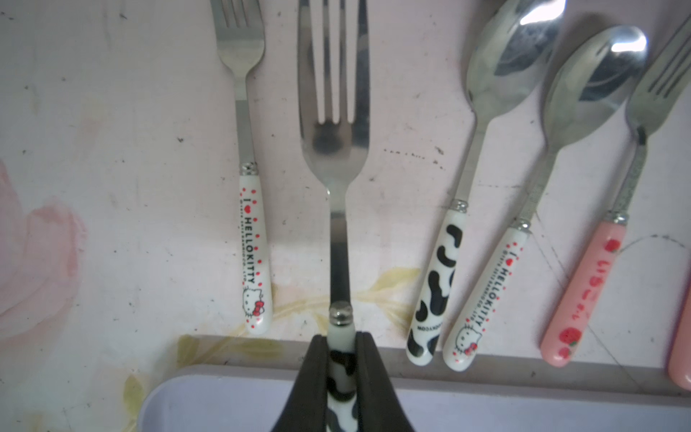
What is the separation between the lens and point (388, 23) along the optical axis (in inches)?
4.69

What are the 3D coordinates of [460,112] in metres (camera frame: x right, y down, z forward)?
(0.062, -0.048, 0.126)

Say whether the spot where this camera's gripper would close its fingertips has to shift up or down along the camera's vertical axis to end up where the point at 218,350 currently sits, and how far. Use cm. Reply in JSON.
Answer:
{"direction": "down", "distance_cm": 2.8}

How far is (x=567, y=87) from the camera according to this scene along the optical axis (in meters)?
0.117

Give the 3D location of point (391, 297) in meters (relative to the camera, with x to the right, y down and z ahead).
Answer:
(0.029, 0.047, 0.142)

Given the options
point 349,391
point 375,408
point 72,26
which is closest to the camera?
point 375,408

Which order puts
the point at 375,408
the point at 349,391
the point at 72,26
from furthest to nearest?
the point at 72,26, the point at 349,391, the point at 375,408

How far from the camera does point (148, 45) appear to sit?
12.0 centimetres

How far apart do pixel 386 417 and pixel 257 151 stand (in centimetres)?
11.8

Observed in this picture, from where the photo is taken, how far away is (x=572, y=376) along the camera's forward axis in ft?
0.497

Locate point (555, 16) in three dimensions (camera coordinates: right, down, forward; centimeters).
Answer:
(9.2, -7.8, 10.3)

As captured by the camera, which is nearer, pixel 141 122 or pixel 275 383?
pixel 141 122

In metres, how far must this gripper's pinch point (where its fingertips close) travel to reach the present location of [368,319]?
0.051

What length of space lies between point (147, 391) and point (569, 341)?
249 millimetres

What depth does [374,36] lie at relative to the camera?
0.393 ft

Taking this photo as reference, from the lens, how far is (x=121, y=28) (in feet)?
0.388

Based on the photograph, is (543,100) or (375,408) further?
(543,100)

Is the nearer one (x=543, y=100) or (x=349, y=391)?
(x=349, y=391)

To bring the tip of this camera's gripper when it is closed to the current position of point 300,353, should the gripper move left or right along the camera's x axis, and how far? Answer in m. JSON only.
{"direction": "left", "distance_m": 0.025}

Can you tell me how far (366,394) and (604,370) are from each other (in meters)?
0.186

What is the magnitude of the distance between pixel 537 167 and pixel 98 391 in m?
0.285

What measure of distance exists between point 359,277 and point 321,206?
0.044 meters

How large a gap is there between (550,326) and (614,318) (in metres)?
0.043

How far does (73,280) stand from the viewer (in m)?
0.137

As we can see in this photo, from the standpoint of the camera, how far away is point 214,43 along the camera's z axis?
12.0 centimetres

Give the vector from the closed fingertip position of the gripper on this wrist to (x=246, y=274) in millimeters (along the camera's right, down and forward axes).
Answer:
(-50, -20, 31)

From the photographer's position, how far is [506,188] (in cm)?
13.3
